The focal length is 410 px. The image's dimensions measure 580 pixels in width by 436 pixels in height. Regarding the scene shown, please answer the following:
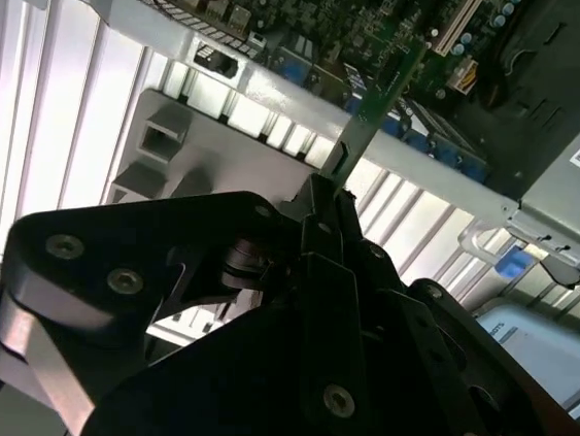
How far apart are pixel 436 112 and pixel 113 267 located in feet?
1.04

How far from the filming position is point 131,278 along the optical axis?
0.241 feet

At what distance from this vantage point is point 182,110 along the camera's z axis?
0.37 meters

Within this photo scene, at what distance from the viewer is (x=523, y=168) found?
8.96 inches

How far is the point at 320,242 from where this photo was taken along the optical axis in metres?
0.11

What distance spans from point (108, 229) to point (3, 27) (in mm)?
374

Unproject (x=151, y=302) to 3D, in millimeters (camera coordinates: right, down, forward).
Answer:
(-24, 15, 71)

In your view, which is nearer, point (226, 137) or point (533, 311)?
point (226, 137)

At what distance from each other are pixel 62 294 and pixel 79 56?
0.36 metres

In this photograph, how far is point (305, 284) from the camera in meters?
0.09

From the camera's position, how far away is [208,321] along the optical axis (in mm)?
508

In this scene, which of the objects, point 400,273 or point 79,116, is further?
point 400,273

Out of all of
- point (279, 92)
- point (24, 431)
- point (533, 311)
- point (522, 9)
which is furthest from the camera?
point (24, 431)

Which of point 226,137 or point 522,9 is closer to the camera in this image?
point 522,9

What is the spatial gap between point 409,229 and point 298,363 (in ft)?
1.24

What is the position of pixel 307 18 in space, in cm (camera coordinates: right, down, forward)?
(1.4, -15.4, 31.5)

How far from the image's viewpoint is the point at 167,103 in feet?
1.20

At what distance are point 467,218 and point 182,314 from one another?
1.141 feet

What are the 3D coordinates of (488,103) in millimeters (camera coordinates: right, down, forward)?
(140, -81, 284)

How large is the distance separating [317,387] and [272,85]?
158 mm

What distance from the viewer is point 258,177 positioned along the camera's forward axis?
0.40m

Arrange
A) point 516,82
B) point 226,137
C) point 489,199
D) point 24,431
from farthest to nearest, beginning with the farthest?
point 24,431 > point 226,137 > point 516,82 > point 489,199

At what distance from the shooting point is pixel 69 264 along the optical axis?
70mm
